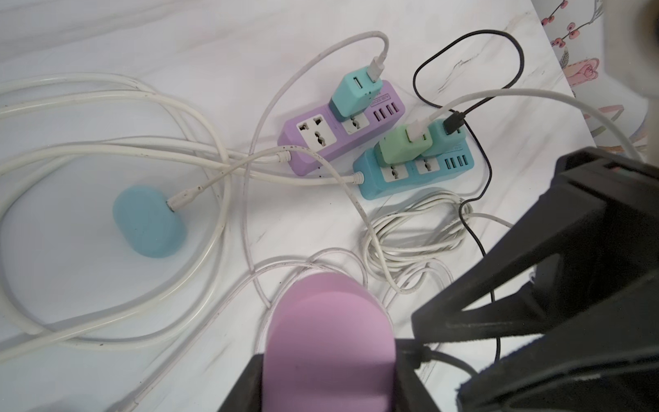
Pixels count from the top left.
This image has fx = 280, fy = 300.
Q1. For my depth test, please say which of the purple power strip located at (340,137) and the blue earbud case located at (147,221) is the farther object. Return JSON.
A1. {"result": "purple power strip"}

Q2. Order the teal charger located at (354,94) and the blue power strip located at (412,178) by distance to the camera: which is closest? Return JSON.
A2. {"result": "teal charger"}

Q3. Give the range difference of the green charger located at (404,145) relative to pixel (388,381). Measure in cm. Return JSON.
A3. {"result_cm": 18.9}

